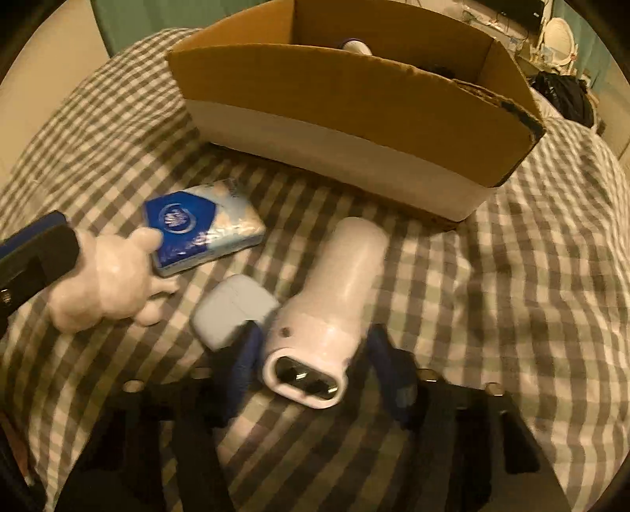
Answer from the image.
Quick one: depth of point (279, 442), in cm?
Around 9.1 cm.

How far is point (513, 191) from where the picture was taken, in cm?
Around 13.6 cm.

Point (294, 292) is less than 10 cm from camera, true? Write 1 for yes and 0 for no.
0

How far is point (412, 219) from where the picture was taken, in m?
Around 0.158 m.

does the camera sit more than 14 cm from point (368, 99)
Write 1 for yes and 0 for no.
0

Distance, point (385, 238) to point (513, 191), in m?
Around 0.122 m.

